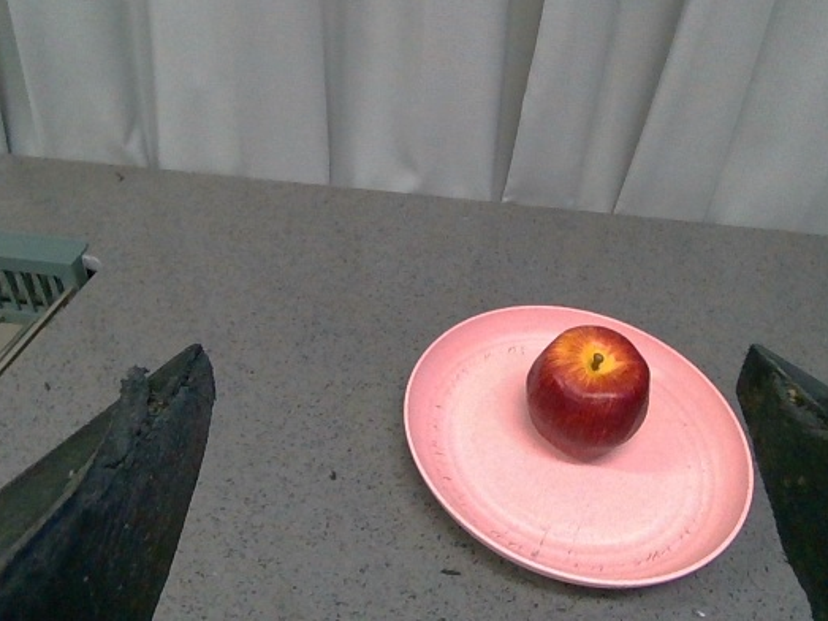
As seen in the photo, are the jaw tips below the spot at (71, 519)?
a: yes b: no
b
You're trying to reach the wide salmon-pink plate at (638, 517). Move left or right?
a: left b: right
b
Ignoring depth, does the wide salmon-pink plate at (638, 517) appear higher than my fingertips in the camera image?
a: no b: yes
a
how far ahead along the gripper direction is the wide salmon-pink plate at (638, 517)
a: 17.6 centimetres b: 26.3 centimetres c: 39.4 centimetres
a
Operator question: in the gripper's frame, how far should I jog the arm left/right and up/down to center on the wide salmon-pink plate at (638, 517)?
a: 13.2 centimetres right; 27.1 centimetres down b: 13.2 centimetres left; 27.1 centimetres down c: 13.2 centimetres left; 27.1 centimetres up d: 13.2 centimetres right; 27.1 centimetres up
a
